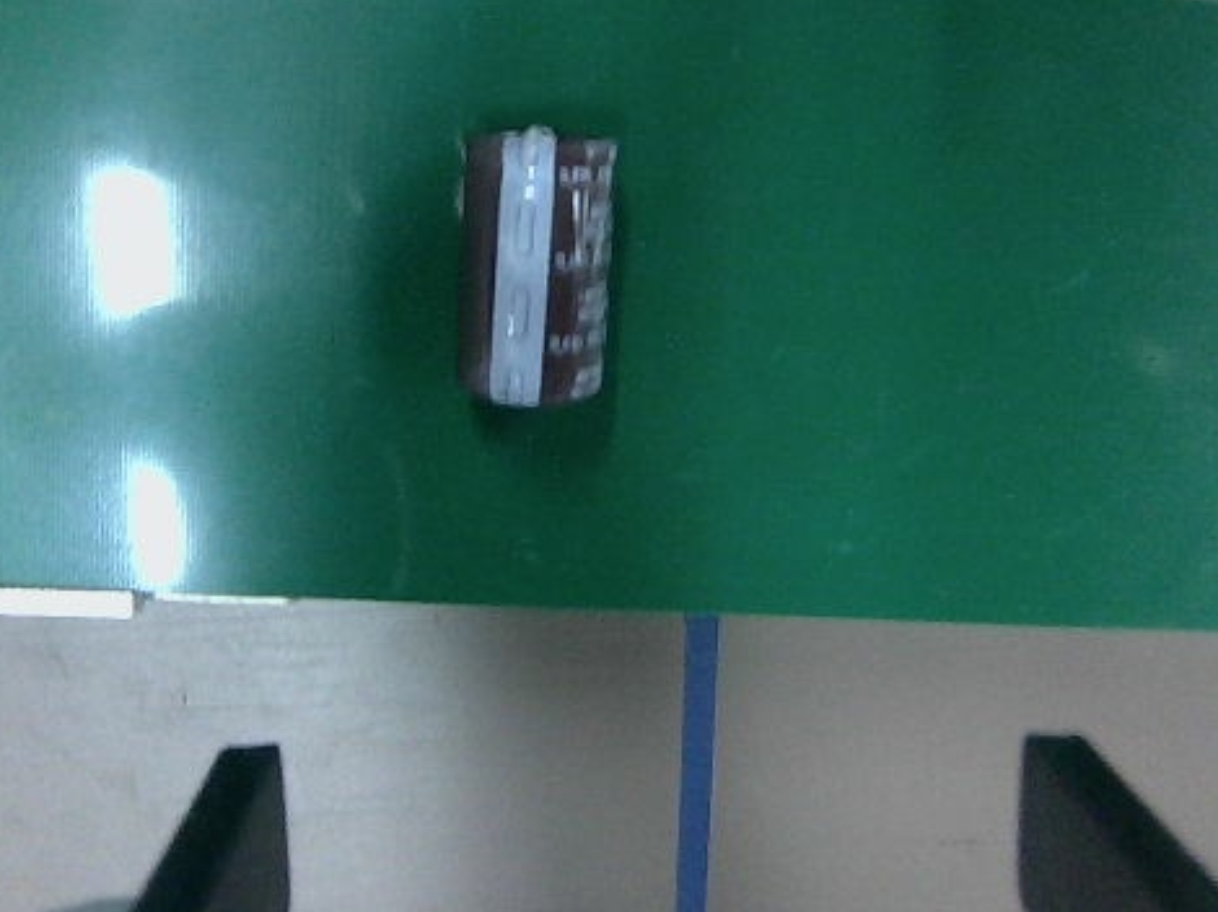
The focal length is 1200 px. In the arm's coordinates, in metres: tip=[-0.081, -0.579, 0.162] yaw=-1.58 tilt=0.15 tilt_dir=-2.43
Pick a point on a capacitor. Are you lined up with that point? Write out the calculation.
Capacitor: pixel (532, 187)
Where the gripper would land: (556, 486)
Gap right in the image ≈ -0.006 m
Gap up in the image ≈ 0.068 m
Image right, in the arm's axes = (cos(yaw), sin(yaw)) = (cos(-1.58), sin(-1.58)) = (-0.009, -1.000)
Image up, in the arm's axes = (-sin(yaw), cos(yaw)) = (1.000, -0.009)
Move = gap right × image right + gap up × image up = -0.006 × (-0.009, -1.000) + 0.068 × (1.000, -0.009) = (0.068, 0.005) m
Goal = tip + move = (-0.081, -0.579) + (0.068, 0.005) = (-0.013, -0.574) m
Distance to move = √(0.068² + 0.005²) = 0.068 m
Lined up (within 0.02 m)? 0.068 ≥ 0.02, so no
